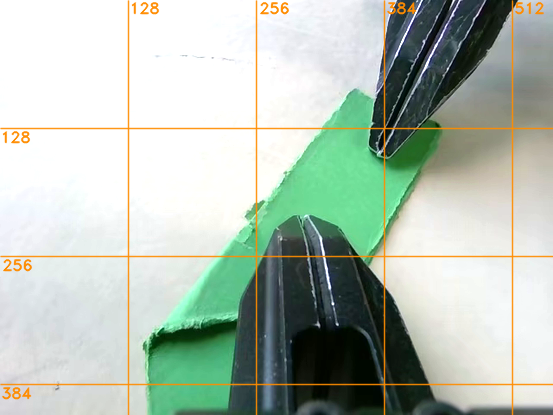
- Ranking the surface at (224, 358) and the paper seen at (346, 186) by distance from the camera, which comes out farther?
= paper seen at (346, 186)
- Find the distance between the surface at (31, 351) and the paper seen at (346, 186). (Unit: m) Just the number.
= 0.103
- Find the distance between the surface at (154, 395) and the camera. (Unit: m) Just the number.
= 0.082
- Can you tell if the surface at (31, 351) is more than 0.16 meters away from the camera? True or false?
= false
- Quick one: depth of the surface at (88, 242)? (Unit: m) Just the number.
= 0.104
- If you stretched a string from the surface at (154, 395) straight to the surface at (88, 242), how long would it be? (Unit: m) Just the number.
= 0.050
